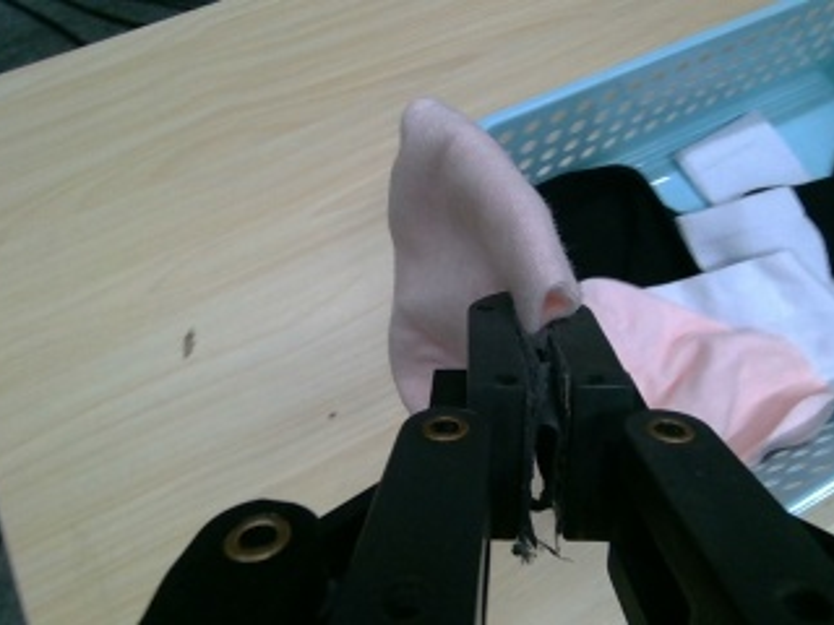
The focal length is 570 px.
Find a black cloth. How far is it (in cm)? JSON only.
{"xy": [613, 217], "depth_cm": 33.5}
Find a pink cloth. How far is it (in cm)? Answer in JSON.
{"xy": [470, 222], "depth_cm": 12.5}
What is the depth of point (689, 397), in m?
0.281
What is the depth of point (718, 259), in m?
0.316
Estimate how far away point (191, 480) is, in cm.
28.7
